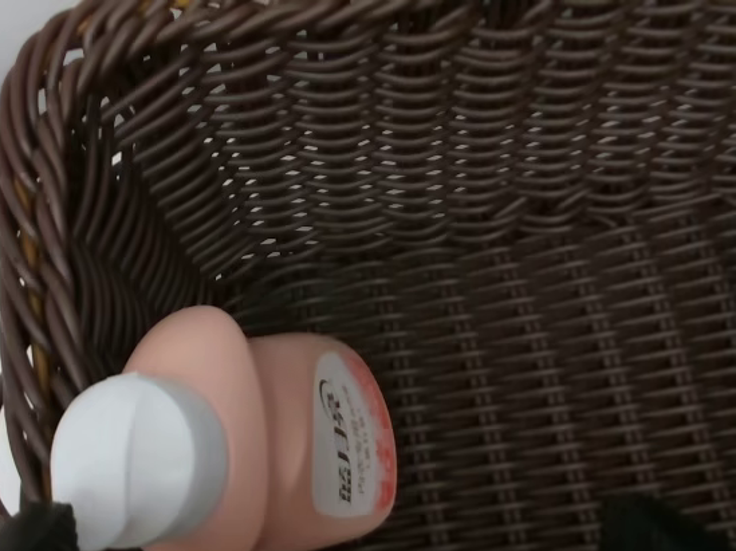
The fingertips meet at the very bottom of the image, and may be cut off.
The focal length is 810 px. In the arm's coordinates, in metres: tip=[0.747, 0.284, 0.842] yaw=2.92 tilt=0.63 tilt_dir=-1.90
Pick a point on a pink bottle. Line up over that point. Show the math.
Pink bottle: at (280, 463)
Spot straight below the gripper: (310, 521)
Offset right in the picture: about -0.007 m
Offset up in the picture: about 0.012 m
Picture right, in the arm's axes = (cos(yaw), sin(yaw)) = (cos(2.92), sin(2.92)) = (-0.976, 0.220)
Picture up, in the arm's axes = (-sin(yaw), cos(yaw)) = (-0.220, -0.976)
Move = offset right * picture right + offset up * picture up = -0.007 * (-0.976, 0.220) + 0.012 * (-0.220, -0.976) = (0.004, -0.013) m
Goal = tip + move = (0.747, 0.284) + (0.004, -0.013) = (0.751, 0.271) m
Distance to move = sqrt(0.004^2 + (-0.013)^2) = 0.014 m
Already lined up (within 0.02 m)? 0.014 < 0.02, so yes
